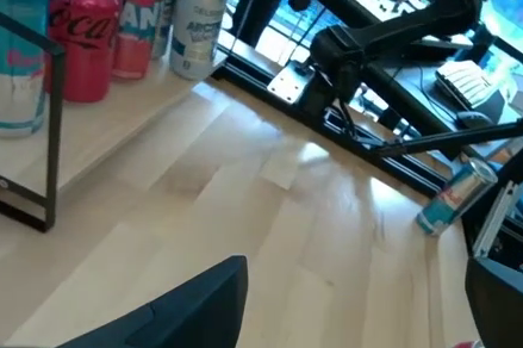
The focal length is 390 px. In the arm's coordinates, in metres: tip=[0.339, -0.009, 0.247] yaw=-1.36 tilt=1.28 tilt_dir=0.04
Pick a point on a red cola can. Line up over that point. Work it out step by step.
Red cola can: at (85, 5)
Where the gripper would land: below the image
Error right in the image ≈ -0.188 m
Error up in the image ≈ 0.283 m
Image right, in the arm's axes = (cos(yaw), sin(yaw)) = (cos(-1.36), sin(-1.36)) = (0.209, -0.978)
Image up, in the arm's axes = (-sin(yaw), cos(yaw)) = (0.978, 0.209)
Move = error right × image right + error up × image up = -0.188 × (0.209, -0.978) + 0.283 × (0.978, 0.209) = (0.237, 0.243) m
Goal = tip + move = (0.339, -0.009) + (0.237, 0.243) = (0.576, 0.234) m
Length of the move = √(0.237² + 0.243²) = 0.339 m
Already lined up (within 0.02 m)? 0.339 ≥ 0.02, so no
